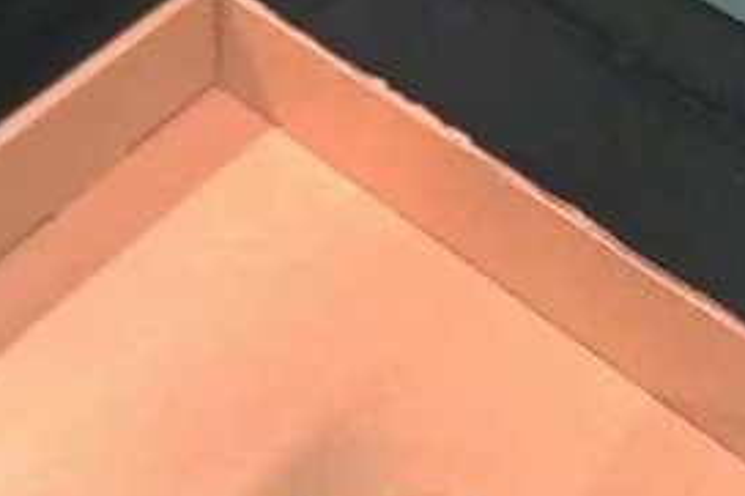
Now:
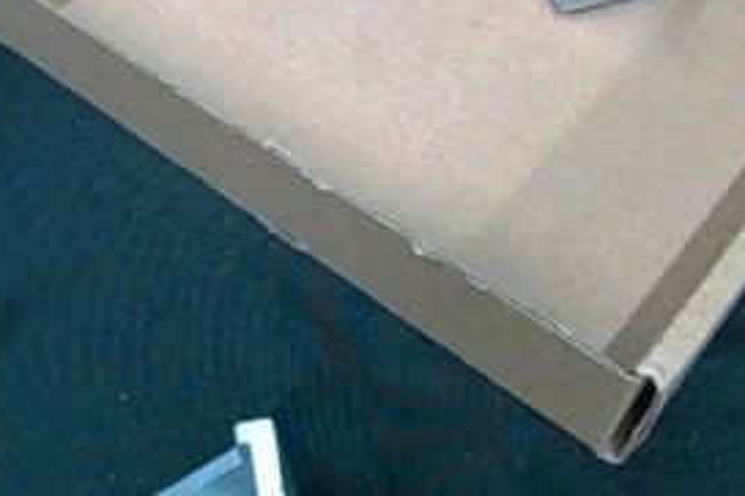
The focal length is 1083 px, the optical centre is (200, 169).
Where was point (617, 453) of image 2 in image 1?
out of view
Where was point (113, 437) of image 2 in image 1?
out of view
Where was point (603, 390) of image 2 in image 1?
out of view
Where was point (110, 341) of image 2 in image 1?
out of view
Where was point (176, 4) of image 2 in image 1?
out of view
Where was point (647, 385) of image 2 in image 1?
out of view
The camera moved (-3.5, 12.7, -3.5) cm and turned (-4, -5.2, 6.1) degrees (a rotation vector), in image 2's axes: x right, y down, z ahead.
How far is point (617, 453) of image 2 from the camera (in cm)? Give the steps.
Same point in image 1: out of view, so can't triangulate
Estimated depth ≈ 20.1 cm
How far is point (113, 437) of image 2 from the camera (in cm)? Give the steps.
Same point in image 1: out of view, so can't triangulate
Estimated depth ≈ 22.2 cm
